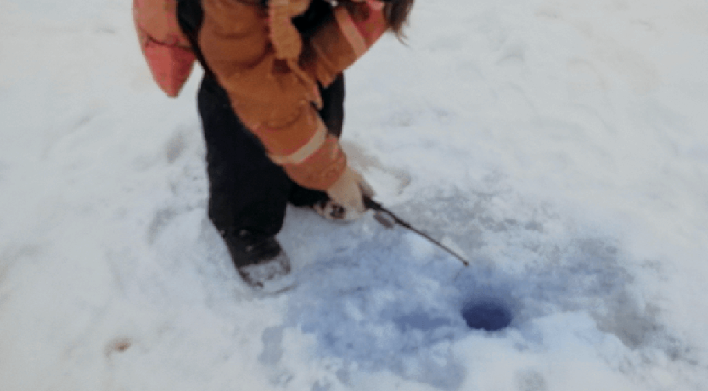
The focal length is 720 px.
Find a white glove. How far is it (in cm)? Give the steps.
Position in the image: (346, 197)
Edges: (328, 218), (363, 177)
Size in the image = √((363 - 328)² + (218 - 177)²) = 54 px
True size ≈ 16.5 cm
Depth = focal length · true size / size in the image = 720 · 16.5 / 54 = 220.0 cm
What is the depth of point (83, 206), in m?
2.564
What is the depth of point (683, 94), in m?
3.033
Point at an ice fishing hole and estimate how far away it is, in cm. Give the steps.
Position in the image: (487, 315)
Edges: (462, 313), (511, 317)
Size in the image = √((511 - 462)² + (317 - 313)²) = 49 px
True size ≈ 15.7 cm
Depth = focal length · true size / size in the image = 720 · 15.7 / 49 = 230.7 cm
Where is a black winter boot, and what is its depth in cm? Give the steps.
Position in the image: (259, 261)
Edges: (225, 232), (289, 287)
Size in the image = √((289 - 225)² + (287 - 232)²) = 84 px
True size ≈ 27.4 cm
Depth = focal length · true size / size in the image = 720 · 27.4 / 84 = 234.9 cm
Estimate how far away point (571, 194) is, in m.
2.604
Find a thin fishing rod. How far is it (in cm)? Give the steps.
Position in the image: (407, 227)
Edges: (364, 201), (469, 263)
Size in the image = √((469 - 364)² + (263 - 201)²) = 122 px
True size ≈ 39.2 cm
Depth = focal length · true size / size in the image = 720 · 39.2 / 122 = 231.3 cm
